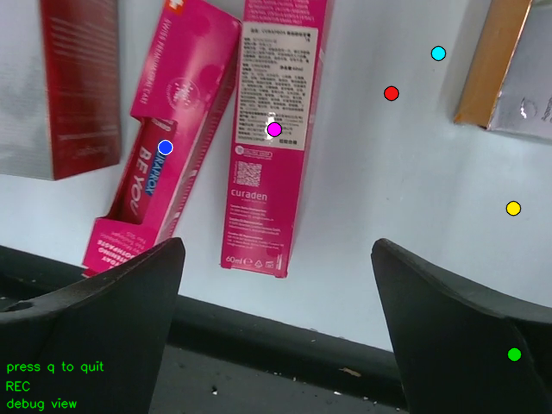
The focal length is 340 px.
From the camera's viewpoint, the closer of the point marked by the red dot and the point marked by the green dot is the point marked by the green dot.
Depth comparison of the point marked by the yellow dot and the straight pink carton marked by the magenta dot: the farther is the point marked by the yellow dot.
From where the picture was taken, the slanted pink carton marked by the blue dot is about 176 millimeters away.
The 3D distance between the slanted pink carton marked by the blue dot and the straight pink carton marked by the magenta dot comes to 59 millimeters.
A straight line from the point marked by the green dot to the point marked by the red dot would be 154 millimeters long.
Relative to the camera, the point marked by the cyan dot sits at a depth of 175 millimeters.
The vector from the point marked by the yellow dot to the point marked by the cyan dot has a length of 98 millimeters.
